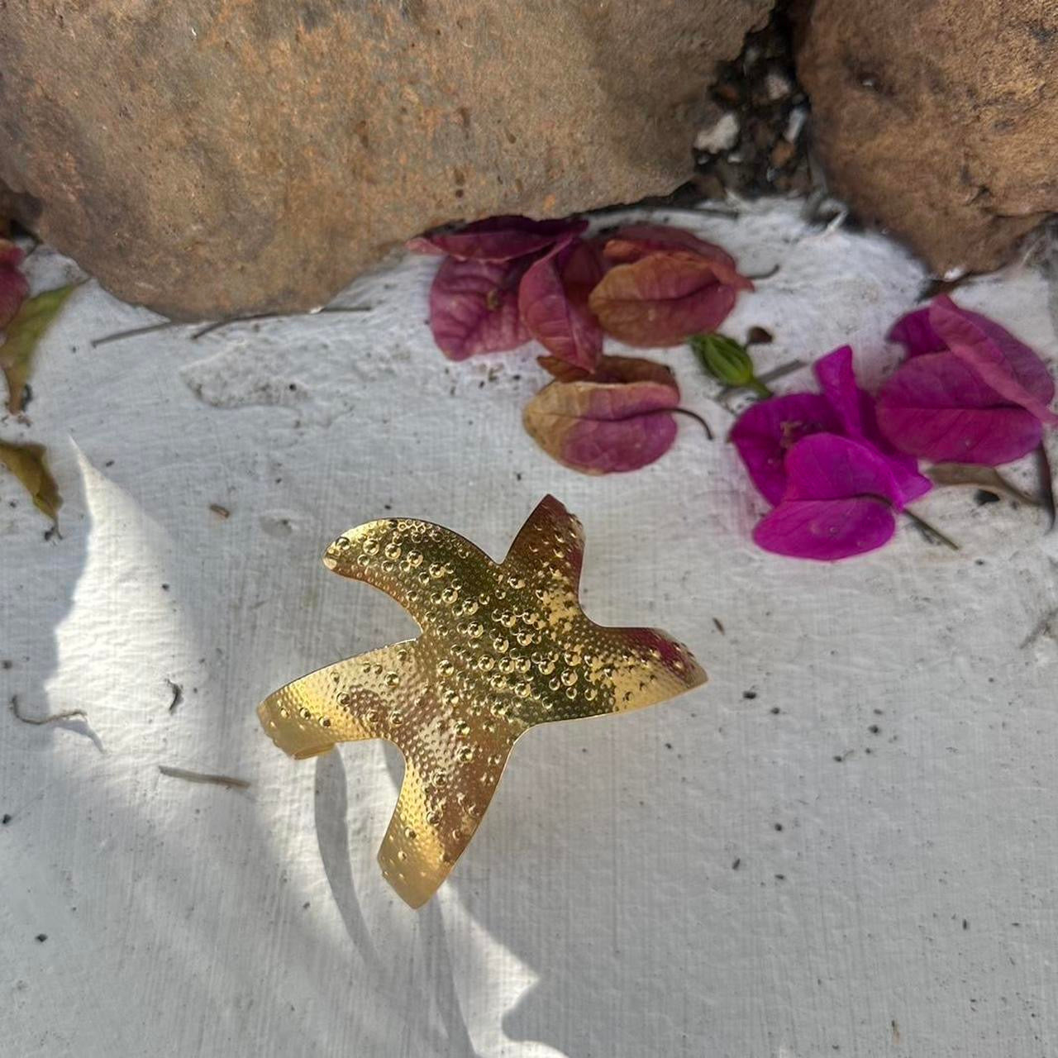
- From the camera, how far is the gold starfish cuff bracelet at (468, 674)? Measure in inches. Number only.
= 10.4
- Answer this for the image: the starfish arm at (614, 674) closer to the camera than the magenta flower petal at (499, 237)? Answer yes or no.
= Yes
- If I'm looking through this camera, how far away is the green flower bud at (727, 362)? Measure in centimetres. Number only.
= 31.0
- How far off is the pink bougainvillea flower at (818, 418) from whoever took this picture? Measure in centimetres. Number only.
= 30.4
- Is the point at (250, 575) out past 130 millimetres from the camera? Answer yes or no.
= Yes
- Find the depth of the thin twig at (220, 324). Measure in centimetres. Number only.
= 32.0
